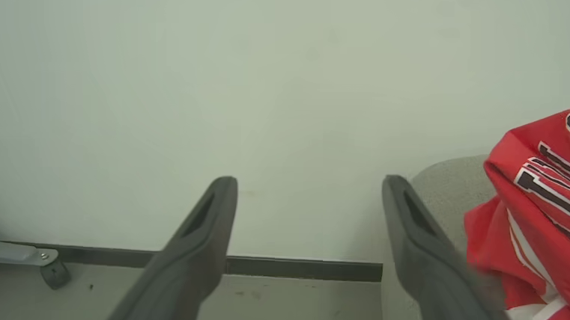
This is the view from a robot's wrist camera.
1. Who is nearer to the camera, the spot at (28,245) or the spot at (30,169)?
The spot at (30,169) is nearer the lens.
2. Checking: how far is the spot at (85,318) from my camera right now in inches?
Somewhere near 27.3 inches.
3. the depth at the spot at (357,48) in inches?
18.0 inches, roughly.
